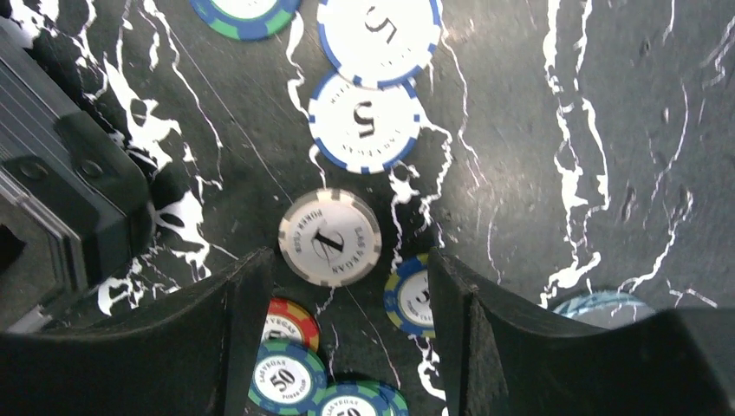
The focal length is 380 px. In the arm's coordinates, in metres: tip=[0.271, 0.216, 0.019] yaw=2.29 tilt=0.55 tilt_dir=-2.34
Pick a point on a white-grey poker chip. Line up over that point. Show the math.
White-grey poker chip: at (330, 242)
Going straight down, the gripper lands at: (348, 256)
Offset right in the image ≈ -0.007 m
Offset up in the image ≈ 0.006 m
Image right, in the arm's axes = (cos(yaw), sin(yaw)) = (cos(2.29), sin(2.29)) = (-0.659, 0.752)
Image up, in the arm's axes = (-sin(yaw), cos(yaw)) = (-0.752, -0.659)
Move = offset right × image right + offset up × image up = -0.007 × (-0.659, 0.752) + 0.006 × (-0.752, -0.659) = (0.000, -0.009) m
New position = tip + move = (0.271, 0.216) + (0.000, -0.009) = (0.271, 0.207) m
Distance to move = √(0.000² + (-0.009)²) = 0.009 m
Already lined up (within 0.02 m)? 0.009 < 0.02, so yes
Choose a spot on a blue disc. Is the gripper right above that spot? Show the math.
Blue disc: at (246, 19)
Going straight down, the gripper lands at: (348, 256)
Offset right in the image ≈ -0.032 m
Offset up in the image ≈ 0.085 m
Image right, in the arm's axes = (cos(yaw), sin(yaw)) = (cos(2.29), sin(2.29)) = (-0.659, 0.752)
Image up, in the arm's axes = (-sin(yaw), cos(yaw)) = (-0.752, -0.659)
Move = offset right × image right + offset up × image up = -0.032 × (-0.659, 0.752) + 0.085 × (-0.752, -0.659) = (-0.043, -0.080) m
New position = tip + move = (0.271, 0.216) + (-0.043, -0.080) = (0.228, 0.136) m
Distance to move = √((-0.043)² + (-0.080)²) = 0.091 m
Lined up (within 0.02 m)? 0.091 ≥ 0.02, so no
